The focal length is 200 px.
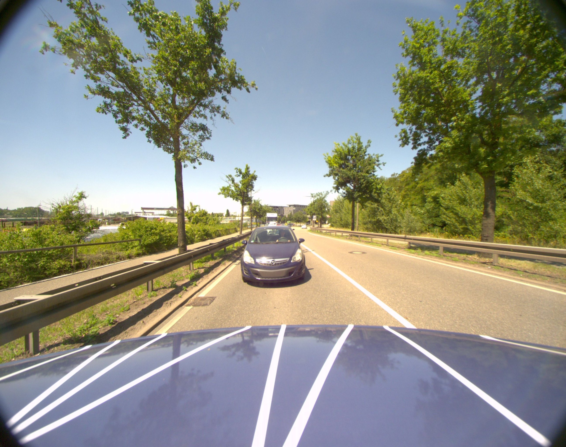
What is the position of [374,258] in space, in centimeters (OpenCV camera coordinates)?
(399, 146, 874)

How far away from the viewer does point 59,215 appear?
1164 centimetres

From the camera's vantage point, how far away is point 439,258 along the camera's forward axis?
7.53 metres

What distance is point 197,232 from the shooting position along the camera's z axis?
1625 cm

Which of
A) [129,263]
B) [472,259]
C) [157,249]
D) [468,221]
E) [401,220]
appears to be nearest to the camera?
[472,259]

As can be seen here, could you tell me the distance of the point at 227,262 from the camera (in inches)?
320

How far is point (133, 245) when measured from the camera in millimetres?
9299

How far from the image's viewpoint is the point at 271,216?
45.2 meters

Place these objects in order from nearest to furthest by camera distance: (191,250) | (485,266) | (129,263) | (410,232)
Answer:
(485,266) < (129,263) < (191,250) < (410,232)

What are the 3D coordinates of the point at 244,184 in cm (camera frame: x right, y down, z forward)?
(-351, -360, 1748)

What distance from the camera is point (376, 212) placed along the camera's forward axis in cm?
2421

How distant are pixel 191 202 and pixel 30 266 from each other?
19871 mm

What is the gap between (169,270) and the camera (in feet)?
14.3

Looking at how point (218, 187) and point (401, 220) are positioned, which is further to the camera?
point (401, 220)

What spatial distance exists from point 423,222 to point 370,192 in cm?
732

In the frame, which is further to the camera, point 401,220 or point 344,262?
point 401,220

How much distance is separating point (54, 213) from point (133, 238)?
6.74 meters

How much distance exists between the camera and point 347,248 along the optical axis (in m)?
12.4

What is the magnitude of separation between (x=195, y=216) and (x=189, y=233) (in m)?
8.17

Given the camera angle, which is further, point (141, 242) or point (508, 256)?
point (141, 242)

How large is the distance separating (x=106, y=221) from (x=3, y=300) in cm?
1211

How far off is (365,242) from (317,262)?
28.7ft

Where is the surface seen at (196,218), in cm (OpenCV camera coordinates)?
(-983, -85, 2237)
